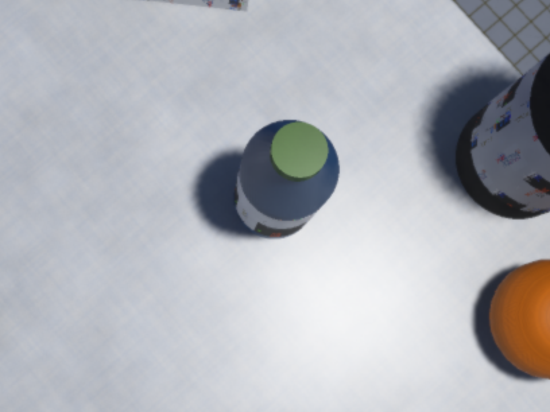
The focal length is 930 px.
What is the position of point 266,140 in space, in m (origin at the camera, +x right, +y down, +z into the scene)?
(-0.005, -0.037, 0.525)

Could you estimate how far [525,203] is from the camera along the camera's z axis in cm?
62.0

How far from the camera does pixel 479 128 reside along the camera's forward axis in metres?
0.628

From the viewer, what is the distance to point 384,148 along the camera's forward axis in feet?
2.227

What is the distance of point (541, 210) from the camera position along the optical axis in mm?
633

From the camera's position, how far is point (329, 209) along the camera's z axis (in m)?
0.670

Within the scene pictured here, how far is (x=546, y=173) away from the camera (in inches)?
21.53

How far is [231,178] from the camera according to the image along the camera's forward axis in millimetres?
667

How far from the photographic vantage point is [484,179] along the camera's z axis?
634 mm

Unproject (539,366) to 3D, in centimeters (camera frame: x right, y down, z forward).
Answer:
(17.0, 10.4, 60.9)

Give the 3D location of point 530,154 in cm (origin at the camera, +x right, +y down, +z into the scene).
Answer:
(14.7, -3.0, 54.6)

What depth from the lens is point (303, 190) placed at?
1.703 feet
